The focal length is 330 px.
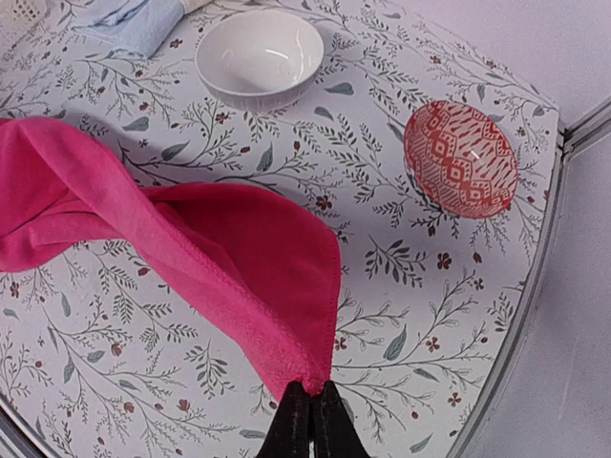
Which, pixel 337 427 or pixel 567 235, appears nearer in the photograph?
pixel 337 427

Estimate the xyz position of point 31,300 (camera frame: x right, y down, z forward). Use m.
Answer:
(-0.294, 0.078, 0.254)

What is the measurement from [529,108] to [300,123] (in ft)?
1.03

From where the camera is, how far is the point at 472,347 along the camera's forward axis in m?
0.27

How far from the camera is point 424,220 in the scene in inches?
11.74

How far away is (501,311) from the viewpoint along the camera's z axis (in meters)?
0.28

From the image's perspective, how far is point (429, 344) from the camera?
26.9cm

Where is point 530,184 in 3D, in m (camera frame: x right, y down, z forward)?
(0.261, -0.050, 0.317)

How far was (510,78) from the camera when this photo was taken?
1.179 feet

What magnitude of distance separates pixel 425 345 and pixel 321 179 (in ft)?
0.60

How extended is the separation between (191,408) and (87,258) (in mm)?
175

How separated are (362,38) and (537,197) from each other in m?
0.29

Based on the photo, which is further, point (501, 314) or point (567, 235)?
point (567, 235)

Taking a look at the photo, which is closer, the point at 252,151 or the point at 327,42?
the point at 252,151

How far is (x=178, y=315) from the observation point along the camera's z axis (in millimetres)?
265

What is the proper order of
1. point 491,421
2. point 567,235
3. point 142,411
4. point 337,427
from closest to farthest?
point 337,427, point 142,411, point 491,421, point 567,235

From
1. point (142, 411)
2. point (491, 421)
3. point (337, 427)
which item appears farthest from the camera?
point (491, 421)

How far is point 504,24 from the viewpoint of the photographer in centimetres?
31.2

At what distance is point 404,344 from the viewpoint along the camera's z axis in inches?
10.57

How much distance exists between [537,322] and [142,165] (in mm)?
468

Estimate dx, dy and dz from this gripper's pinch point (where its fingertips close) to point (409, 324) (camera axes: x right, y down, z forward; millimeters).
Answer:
(90, 35, 180)

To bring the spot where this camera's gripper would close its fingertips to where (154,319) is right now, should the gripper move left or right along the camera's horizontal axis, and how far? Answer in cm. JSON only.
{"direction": "left", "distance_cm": 13.8}

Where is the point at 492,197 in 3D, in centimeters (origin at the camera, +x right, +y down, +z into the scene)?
(17.3, -2.7, 27.0)

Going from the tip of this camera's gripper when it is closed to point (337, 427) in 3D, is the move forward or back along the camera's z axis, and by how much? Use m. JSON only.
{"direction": "back", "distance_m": 0.028}

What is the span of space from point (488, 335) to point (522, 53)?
0.37m

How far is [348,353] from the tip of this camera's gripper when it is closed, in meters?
0.18

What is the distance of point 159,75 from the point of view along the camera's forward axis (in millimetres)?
327
